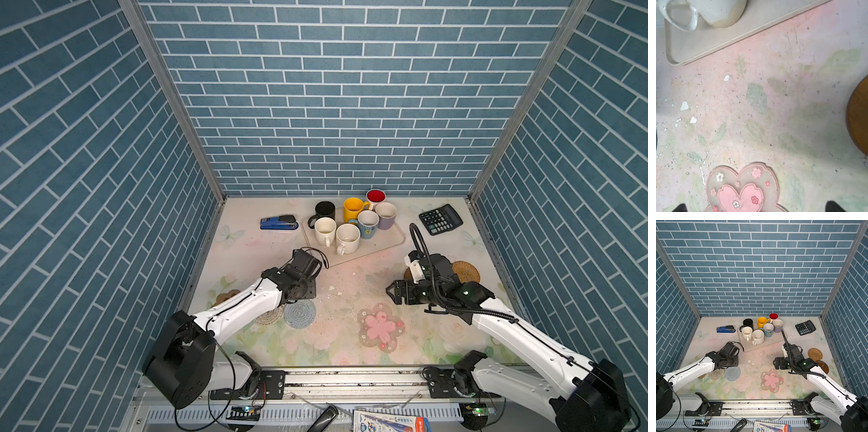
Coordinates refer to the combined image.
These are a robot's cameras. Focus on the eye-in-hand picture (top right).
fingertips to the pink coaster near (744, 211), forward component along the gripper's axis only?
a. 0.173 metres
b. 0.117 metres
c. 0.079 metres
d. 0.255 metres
c
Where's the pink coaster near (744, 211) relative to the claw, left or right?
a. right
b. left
b
